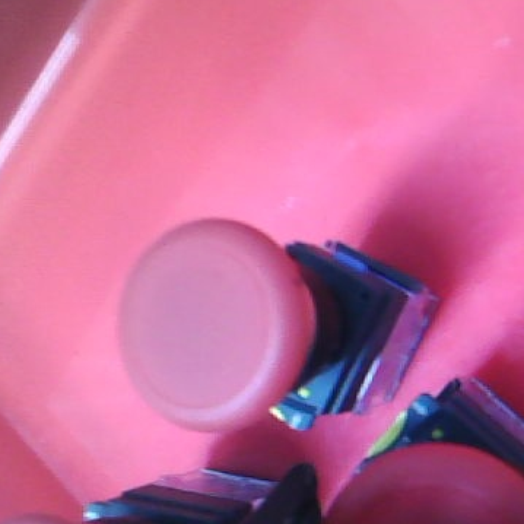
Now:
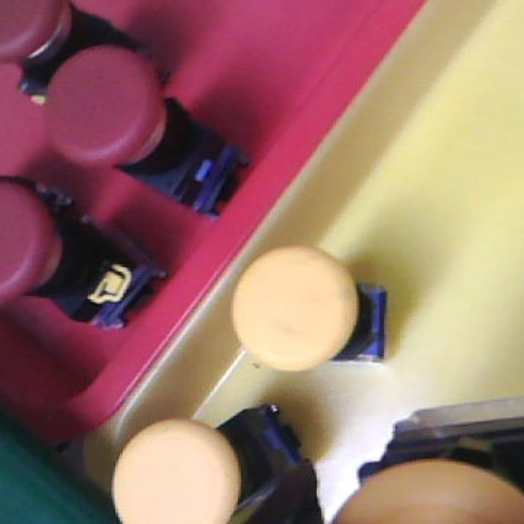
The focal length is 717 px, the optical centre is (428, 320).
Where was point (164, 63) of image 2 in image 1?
[432, 282]
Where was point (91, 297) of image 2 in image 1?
out of view
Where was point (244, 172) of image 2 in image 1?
out of view
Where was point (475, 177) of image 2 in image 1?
out of view
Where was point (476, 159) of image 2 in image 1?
out of view
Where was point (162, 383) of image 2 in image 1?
out of view
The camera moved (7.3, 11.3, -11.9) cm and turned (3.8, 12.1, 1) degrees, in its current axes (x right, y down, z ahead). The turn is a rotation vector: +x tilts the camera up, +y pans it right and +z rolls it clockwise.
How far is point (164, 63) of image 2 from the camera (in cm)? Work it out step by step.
Same point in image 1: (432, 282)
Lens distortion: small
With the camera's turn undone = (432, 282) rotated by (-3.8, -12.1, -1) degrees = (278, 331)
Parallax in y = 331 − 63 = 268 px
Pixels from centre = 331 − 320 = 11 px
Depth = (focal length × move down − pixels from centre × move ahead) ÷ parallax = (717 × 11.3 − 11 × (-11.9)) ÷ 268 = (8102.1 − (-130.9)) ÷ 268 = 8233 ÷ 268 = 30.7 cm
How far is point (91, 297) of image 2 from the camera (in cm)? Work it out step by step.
Same point in image 1: out of view, so can't triangulate
Depth ≈ 26.4 cm
